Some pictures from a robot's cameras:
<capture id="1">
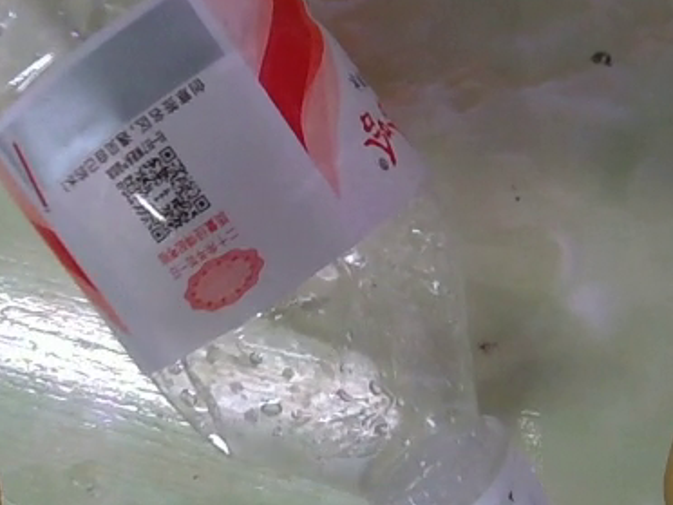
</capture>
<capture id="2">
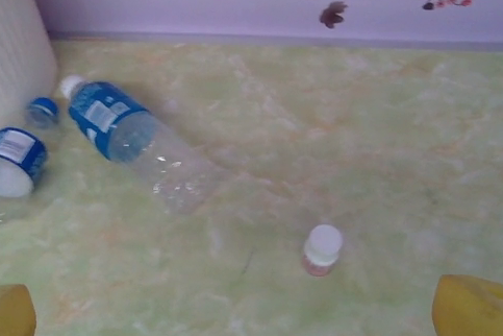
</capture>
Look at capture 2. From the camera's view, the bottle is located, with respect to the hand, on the left.
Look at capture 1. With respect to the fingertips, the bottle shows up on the left side of the frame.
